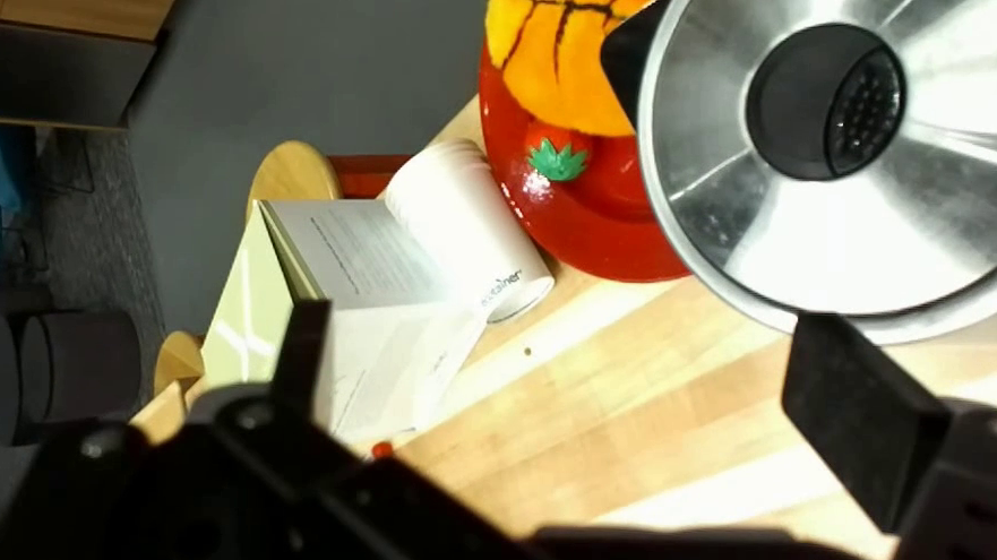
(1) For the white paper cup at 443,195, is its width over 40 millimetres?
Solution: yes
(2) Along its longest axis, how long is the white paper cup at 443,195?
Solution: approximately 129 millimetres
(3) Depth estimate for the lid at 886,174, please.
Solution: approximately 192 millimetres
(4) how far away is the red plate at 584,217 from the camera in this shot
Solution: approximately 528 millimetres
